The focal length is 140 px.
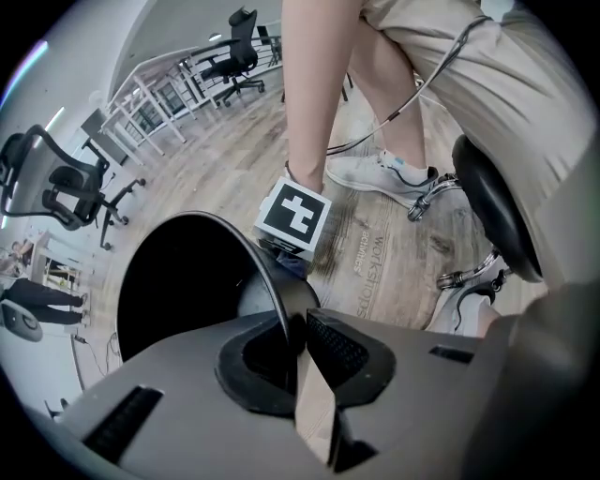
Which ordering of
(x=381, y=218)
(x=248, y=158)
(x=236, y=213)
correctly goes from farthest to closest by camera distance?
(x=248, y=158) → (x=236, y=213) → (x=381, y=218)

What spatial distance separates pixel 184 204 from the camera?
0.516 metres

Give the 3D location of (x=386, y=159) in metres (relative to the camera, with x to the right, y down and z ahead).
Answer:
(0.200, -0.188, 0.280)

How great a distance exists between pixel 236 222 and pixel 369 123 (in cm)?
72.8

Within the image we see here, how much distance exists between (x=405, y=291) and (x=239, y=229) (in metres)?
0.467

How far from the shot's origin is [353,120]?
1.779ft

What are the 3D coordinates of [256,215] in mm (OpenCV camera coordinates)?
(-138, -74, 415)

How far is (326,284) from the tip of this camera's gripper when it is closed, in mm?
211

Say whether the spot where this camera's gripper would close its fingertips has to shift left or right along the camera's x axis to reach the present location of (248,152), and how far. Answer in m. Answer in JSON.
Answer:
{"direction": "left", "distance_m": 0.248}

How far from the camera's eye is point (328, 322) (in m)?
0.085

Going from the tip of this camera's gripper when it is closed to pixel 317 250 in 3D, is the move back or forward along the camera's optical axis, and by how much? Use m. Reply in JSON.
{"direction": "forward", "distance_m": 0.233}

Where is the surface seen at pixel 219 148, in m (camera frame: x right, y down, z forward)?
(-0.454, -0.504, 0.641)

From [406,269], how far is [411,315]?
4.19 inches

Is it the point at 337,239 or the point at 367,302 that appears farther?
the point at 337,239

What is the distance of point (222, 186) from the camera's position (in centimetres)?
50.2

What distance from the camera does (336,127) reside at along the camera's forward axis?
533 millimetres

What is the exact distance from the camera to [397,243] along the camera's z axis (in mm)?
314

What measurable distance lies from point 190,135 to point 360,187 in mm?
1526

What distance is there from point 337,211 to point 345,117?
574 mm

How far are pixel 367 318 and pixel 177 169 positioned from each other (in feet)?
3.964

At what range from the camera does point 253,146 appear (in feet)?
1.878

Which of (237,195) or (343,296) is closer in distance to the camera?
(343,296)

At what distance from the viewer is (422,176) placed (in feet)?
0.827

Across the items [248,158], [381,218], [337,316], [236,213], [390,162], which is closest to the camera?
[337,316]

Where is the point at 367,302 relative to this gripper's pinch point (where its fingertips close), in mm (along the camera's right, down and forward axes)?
(136, 84, 169)

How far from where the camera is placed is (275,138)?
0.568m

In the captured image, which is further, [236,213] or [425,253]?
[236,213]
